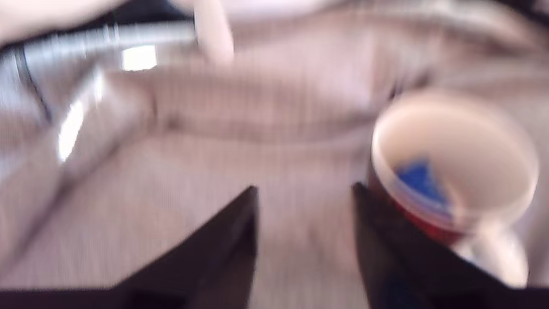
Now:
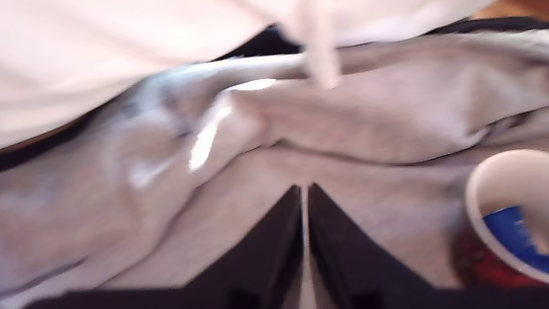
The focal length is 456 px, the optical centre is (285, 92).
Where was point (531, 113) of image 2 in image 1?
[431, 77]
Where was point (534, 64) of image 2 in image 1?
[428, 29]
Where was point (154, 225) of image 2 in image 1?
[14, 233]
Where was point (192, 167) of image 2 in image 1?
[59, 161]
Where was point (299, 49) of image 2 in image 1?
[189, 23]
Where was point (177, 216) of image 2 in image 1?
[47, 221]
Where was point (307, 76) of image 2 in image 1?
[198, 49]
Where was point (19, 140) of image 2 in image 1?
out of view
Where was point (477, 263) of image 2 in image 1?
hidden
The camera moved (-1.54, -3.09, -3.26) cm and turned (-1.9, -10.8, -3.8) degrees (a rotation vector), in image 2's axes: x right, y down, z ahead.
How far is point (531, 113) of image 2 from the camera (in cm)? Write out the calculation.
Same point in image 1: (431, 77)
Lens distortion: small
Corrected for the turn = (431, 77) rotated by (1.9, 10.8, 3.8) degrees = (535, 73)
Parallax in y = 73 − 113 = -40 px
Pixels from centre = 73 − 92 = -19 px
Depth = (focal length × move down − pixels from centre × move ahead) / parallax = (456 × (-3.09) − (-19) × (-3.26)) / (-40) = (-1409.04 − 61.94) / (-40) = -1470.98 / (-40) = 36.8 cm
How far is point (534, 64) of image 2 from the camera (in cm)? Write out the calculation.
Same point in image 1: (428, 29)
Lens distortion: small
Corrected for the turn = (428, 29) rotated by (1.9, 10.8, 3.8) degrees = (536, 21)
Parallax in y = 21 − 64 = -43 px
Pixels from centre = 21 − 92 = -71 px
Depth = (focal length × move down − pixels from centre × move ahead) / parallax = (456 × (-3.09) − (-71) × (-3.26)) / (-43) = (-1409.04 − 231.46) / (-43) = -1640.5 / (-43) = 38.2 cm
